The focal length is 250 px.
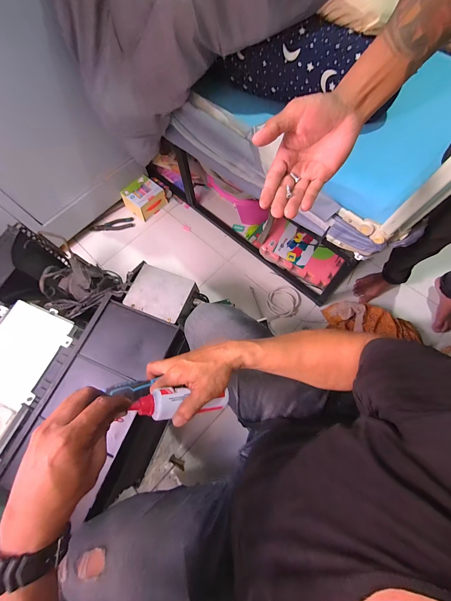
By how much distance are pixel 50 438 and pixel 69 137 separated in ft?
3.606

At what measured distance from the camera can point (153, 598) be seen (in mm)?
384

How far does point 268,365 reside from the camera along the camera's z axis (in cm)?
37.3

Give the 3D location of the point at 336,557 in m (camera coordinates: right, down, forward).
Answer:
(0.082, 0.190, 0.183)

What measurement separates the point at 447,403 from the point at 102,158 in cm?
129.1

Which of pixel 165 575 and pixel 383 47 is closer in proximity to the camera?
pixel 383 47

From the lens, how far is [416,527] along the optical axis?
0.157 m

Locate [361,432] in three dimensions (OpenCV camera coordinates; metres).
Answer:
(0.132, 0.128, 0.240)

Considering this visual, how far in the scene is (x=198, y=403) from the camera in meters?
0.336

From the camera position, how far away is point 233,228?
1.134m

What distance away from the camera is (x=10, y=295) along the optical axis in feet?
2.283

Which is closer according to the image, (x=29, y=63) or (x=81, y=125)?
(x=29, y=63)

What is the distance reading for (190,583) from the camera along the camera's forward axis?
0.379 m

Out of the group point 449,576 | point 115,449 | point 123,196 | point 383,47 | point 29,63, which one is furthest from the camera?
point 123,196

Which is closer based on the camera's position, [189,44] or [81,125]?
[189,44]

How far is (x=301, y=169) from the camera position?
30.8 cm

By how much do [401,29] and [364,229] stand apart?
0.367 metres

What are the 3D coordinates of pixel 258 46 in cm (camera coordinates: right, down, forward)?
(7.9, -61.0, 59.3)

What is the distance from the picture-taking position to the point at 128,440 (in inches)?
21.10

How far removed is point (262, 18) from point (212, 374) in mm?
739

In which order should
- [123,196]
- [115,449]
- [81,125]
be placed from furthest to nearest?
1. [123,196]
2. [81,125]
3. [115,449]

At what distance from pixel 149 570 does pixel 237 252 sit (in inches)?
37.32

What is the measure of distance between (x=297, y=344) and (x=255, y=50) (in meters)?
0.710
